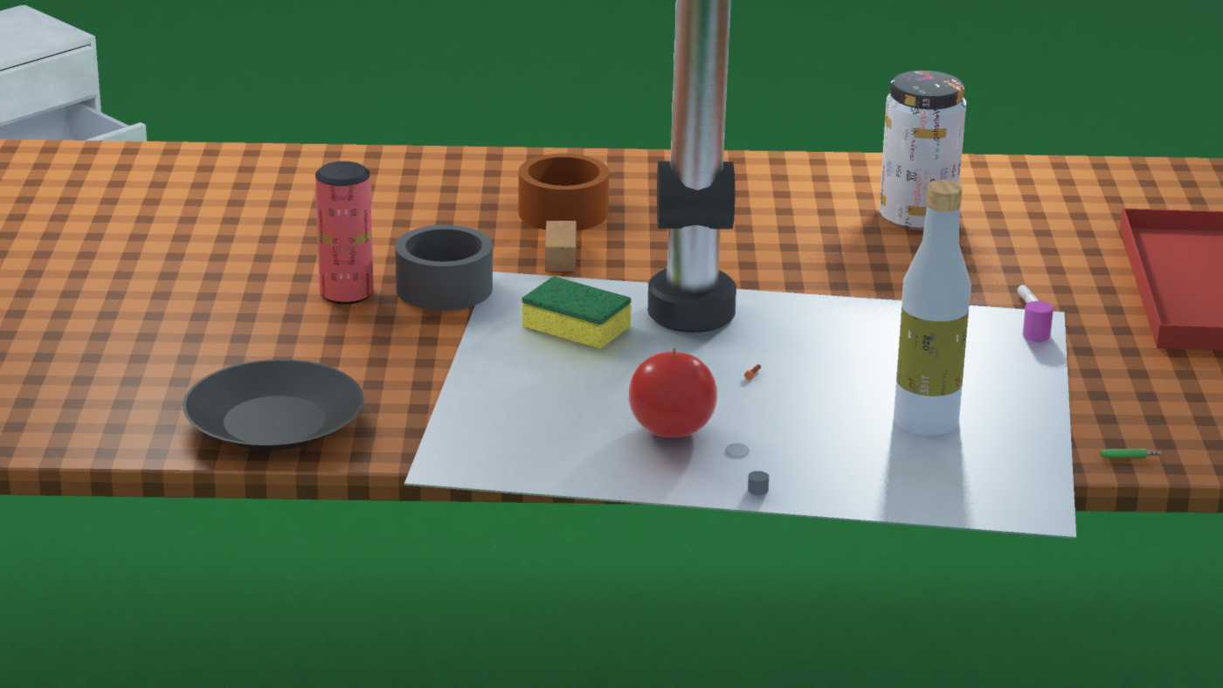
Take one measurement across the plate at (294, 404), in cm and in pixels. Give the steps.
Real size: about 16.0 cm
Endpoints: (183, 404), (362, 404)
Size in pixels = 362 - 183 = 179 px
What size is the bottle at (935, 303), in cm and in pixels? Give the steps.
Real size: about 23.7 cm
Endpoints: (925, 434), (945, 179)
Size in pixels = sqrt((945 - 925)^2 + (434 - 179)^2) = 256 px
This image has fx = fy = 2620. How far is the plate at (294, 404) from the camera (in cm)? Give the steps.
Distance = focal length * real size / size in pixels = 2620 * 16.0 / 179 = 234.2 cm
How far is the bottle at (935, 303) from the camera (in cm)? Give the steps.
Distance = focal length * real size / size in pixels = 2620 * 23.7 / 256 = 242.6 cm
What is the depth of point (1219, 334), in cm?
251.7
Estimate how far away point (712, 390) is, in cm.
232.7
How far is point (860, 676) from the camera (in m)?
3.165
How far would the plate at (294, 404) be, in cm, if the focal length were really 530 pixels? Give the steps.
Distance = focal length * real size / size in pixels = 530 * 16.0 / 179 = 47.4 cm
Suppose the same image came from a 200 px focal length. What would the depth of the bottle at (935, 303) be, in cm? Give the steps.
Distance = focal length * real size / size in pixels = 200 * 23.7 / 256 = 18.5 cm
